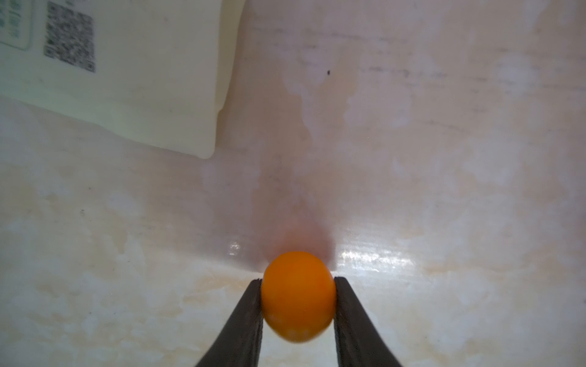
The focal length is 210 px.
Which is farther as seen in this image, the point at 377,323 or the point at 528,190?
the point at 377,323

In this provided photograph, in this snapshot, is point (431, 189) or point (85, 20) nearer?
point (85, 20)

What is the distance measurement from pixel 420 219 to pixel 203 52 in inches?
4.22

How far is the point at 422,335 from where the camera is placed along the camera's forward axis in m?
0.115

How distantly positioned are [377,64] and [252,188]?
0.227 feet

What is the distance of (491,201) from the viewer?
0.303ft

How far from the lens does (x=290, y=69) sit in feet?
0.259

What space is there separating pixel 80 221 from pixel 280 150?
10.3 cm

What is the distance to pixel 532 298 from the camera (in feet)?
0.350

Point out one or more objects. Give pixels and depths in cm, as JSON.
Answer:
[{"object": "orange", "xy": [298, 295], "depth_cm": 8.1}]

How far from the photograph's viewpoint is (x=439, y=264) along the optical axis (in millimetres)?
102

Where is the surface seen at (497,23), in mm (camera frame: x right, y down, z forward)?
(73, -51, 74)

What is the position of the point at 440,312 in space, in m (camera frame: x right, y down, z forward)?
(0.078, 0.069, 0.110)

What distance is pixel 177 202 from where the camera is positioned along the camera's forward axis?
0.312 ft

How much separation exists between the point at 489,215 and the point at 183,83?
0.450ft

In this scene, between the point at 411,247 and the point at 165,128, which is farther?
the point at 411,247

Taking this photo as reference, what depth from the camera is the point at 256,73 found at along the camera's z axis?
3.13 inches

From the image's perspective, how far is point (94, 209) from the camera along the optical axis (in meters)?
0.097
